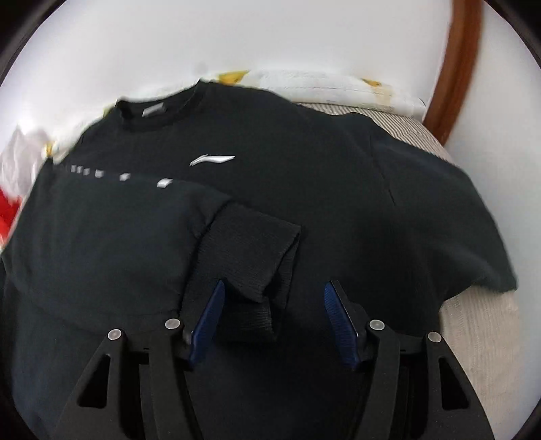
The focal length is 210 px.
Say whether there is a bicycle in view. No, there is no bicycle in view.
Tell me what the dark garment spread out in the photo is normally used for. It is normally worn on the body as clothing.
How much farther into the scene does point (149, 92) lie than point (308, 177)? About 10.2 cm.
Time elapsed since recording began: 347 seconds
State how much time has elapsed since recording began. 347 seconds have elapsed since recording began.
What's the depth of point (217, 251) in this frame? About 14.4 cm.
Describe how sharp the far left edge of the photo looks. Blurry and out of focus.
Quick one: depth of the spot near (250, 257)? About 14.1 cm.
